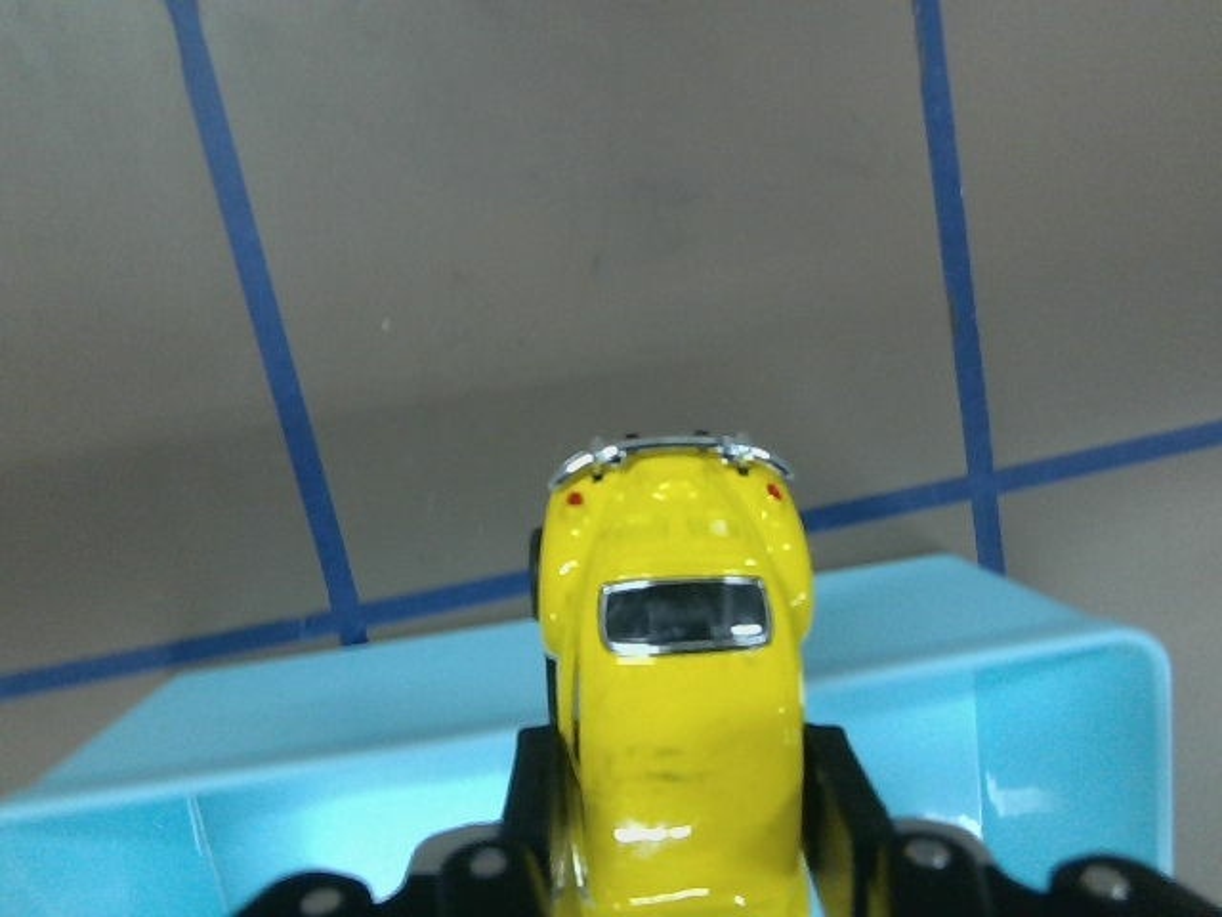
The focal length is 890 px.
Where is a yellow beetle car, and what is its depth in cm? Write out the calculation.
Position in the image: (669, 558)
Opposite edges: (550, 676), (800, 676)
Size in the image = 800 - 550 = 250 px
Physical size ≈ 4.1 cm
Distance = focal length × physical size / size in the image = 890 × 4.1 / 250 = 14.6 cm
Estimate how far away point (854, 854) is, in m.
0.115
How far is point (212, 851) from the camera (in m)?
0.336
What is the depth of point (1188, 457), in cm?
33.3
